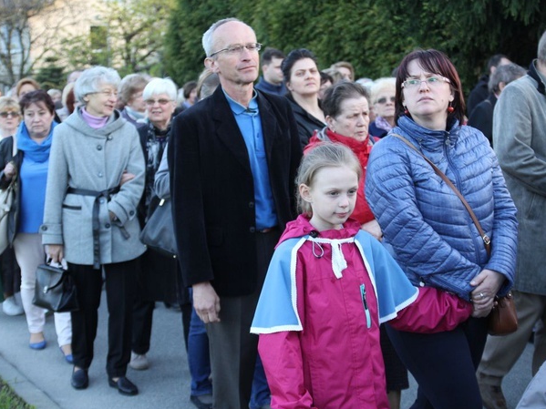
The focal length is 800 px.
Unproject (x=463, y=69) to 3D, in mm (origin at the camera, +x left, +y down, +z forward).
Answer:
(-2412, -1708, 10138)

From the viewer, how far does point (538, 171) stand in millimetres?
4889

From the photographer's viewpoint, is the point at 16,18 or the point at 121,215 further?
the point at 16,18

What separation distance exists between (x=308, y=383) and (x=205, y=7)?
1648 centimetres

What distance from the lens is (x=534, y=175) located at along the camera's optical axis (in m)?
4.90

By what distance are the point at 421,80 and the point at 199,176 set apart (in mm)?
1183

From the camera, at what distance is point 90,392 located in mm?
5844

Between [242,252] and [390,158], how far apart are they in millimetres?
961

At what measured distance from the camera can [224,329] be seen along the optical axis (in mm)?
4098

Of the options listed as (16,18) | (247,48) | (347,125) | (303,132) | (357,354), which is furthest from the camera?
(16,18)

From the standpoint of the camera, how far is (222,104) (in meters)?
4.06

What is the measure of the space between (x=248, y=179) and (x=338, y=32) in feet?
30.1

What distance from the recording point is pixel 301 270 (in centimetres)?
328

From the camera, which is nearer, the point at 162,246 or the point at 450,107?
the point at 450,107

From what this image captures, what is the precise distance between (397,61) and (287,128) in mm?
7365

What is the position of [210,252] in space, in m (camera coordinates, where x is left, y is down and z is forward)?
(0.32, 0.24, 4.04)

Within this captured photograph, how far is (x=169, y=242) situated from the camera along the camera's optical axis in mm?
5215

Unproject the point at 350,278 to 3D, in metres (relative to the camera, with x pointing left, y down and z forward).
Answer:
(-0.32, 0.30, 3.29)

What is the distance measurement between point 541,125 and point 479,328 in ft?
6.12

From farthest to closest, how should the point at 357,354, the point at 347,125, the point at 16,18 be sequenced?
the point at 16,18 → the point at 347,125 → the point at 357,354

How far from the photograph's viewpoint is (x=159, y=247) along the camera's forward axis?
17.3ft

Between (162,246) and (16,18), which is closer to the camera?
(162,246)

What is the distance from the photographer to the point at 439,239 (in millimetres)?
3399
